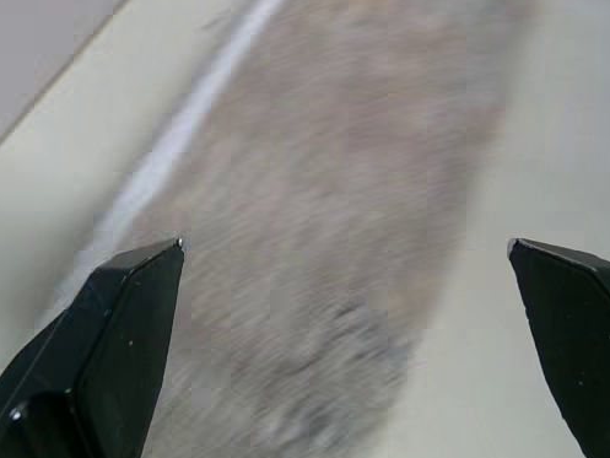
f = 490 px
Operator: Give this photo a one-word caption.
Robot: Fabric
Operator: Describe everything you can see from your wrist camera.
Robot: My two dark gripper fingers come in from the lower left and right edges of the view. Between them is a blurry, greyish-brown piece of what looks like fabric, with a whitish strip along its left side. It lies against a pale, plain surface, and there is a greyish area with a dark edge in the upper left corner.
Operator: What's the depth to the towel at (335, 181)? Reply in plain English.
Robot: Along the camera's viewing axis, the towel at (335, 181) is 191 millimetres out.
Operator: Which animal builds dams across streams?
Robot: Beavers build dams across streams using branches and mud.
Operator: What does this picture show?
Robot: It shows a blurred, greyish-brown, fabric-like material on a pale surface, seen between two dark gripper fingers.
